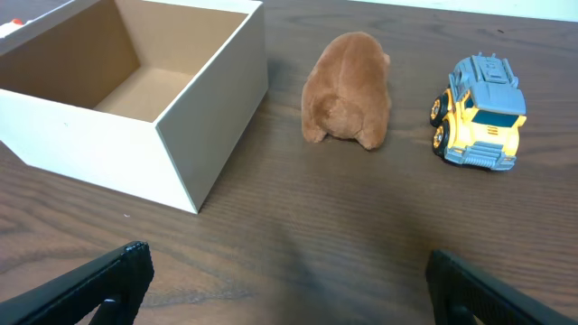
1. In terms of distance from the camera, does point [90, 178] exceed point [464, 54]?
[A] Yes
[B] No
B
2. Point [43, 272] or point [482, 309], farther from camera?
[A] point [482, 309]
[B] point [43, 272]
B
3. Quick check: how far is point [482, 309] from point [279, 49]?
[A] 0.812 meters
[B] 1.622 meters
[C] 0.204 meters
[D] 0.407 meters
D
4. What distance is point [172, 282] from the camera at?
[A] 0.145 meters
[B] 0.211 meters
B
